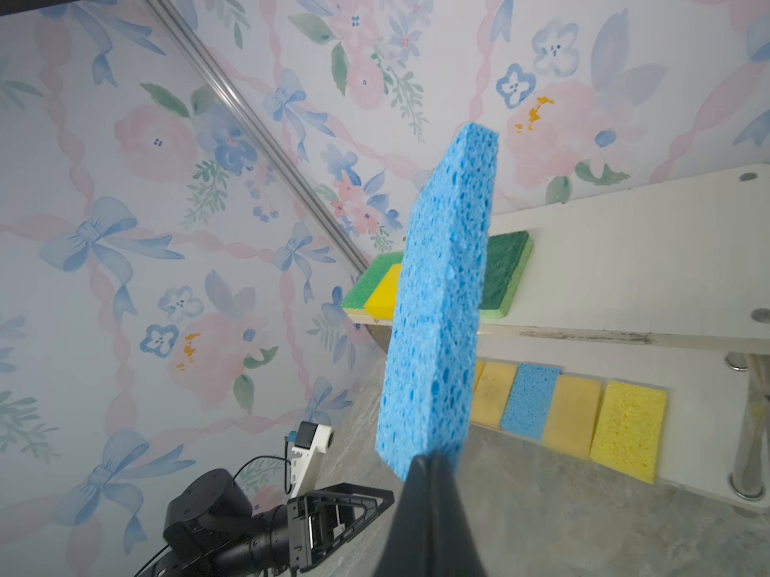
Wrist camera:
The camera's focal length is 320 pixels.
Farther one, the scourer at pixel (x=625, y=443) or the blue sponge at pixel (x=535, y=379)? The blue sponge.
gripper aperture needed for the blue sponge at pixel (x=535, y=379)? 6.7 cm.
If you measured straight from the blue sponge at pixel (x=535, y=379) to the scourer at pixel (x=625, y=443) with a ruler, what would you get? 16.4 cm.
